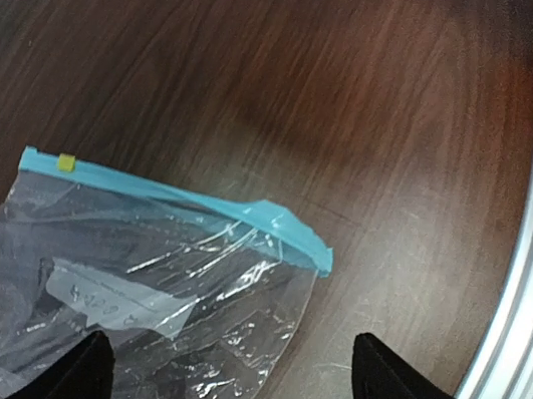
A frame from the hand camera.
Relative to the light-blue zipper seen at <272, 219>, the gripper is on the left.
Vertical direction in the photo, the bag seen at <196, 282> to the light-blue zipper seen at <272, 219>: up.
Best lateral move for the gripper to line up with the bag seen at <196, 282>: left.
